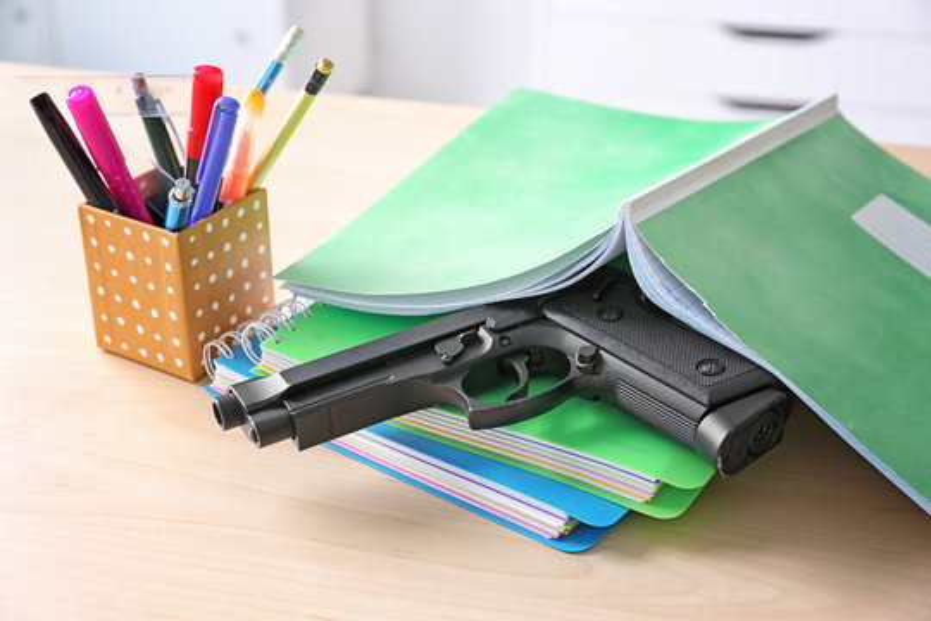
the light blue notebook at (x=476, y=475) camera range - 26.9 inches.
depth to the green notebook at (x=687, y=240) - 27.7 inches.
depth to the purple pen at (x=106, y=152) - 28.2 inches.
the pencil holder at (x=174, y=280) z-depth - 28.6 inches.
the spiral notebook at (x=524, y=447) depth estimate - 26.9 inches.
